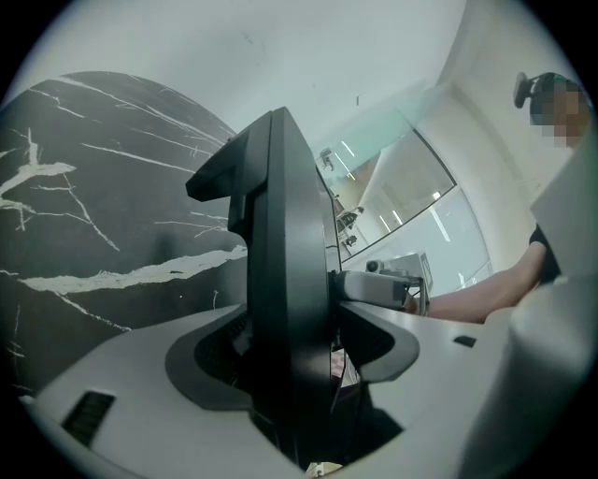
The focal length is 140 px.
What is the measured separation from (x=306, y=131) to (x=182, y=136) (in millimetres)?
809

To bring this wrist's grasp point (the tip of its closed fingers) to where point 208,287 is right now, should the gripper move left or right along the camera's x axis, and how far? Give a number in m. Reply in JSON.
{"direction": "left", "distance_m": 0.092}

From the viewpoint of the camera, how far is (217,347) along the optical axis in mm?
63

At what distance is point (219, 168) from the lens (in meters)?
0.106

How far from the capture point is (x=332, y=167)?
0.963 metres

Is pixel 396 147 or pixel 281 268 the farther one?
pixel 396 147

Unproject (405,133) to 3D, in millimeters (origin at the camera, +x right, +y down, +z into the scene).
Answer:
(1321, -1279, 1257)

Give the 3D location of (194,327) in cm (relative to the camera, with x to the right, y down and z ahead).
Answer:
(-5.9, 5.2, 6.2)

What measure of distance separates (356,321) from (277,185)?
0.105 metres

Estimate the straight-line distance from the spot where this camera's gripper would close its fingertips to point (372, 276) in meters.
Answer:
0.059

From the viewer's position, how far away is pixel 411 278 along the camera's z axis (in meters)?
0.142

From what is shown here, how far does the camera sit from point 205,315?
0.078m

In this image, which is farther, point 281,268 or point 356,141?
point 356,141

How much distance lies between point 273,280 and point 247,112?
28.84 inches

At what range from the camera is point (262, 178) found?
87 mm

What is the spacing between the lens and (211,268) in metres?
0.130

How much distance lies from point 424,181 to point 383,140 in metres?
1.241

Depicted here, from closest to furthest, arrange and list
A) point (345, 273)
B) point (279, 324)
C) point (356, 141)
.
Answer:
1. point (279, 324)
2. point (345, 273)
3. point (356, 141)

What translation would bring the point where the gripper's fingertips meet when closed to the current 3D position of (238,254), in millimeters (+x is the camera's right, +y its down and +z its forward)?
(-84, -30, 63)

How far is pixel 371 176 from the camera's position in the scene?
10.244 ft

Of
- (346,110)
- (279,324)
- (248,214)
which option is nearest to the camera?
(279,324)

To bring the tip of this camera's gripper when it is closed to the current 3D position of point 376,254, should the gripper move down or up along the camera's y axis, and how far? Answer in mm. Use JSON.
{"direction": "down", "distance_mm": 164}

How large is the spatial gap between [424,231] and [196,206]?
2047 millimetres

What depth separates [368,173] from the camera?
10.267 ft

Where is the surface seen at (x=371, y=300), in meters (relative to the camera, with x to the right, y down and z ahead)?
(0.062, 0.054, 0.105)

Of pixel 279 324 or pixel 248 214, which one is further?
pixel 248 214

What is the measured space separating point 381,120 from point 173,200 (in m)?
1.558
